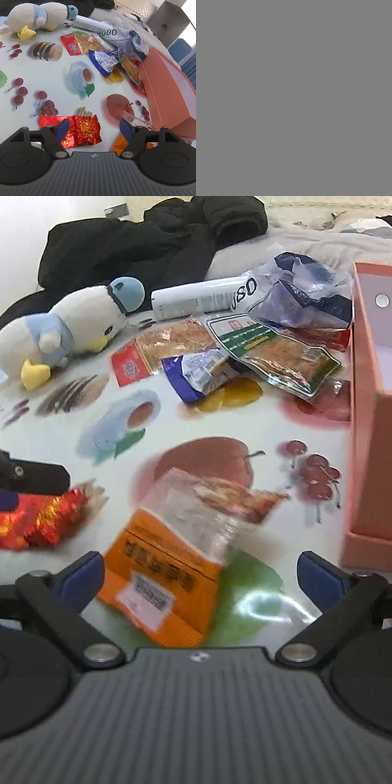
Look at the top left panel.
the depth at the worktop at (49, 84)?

22.0 cm.

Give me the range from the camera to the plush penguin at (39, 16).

22.2 cm.

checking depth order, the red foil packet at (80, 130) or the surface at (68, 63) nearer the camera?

The red foil packet at (80, 130).

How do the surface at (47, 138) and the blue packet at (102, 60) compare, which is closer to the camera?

The surface at (47, 138).

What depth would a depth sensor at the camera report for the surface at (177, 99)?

23.9 cm.

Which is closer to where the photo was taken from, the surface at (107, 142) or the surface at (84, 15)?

The surface at (107, 142).

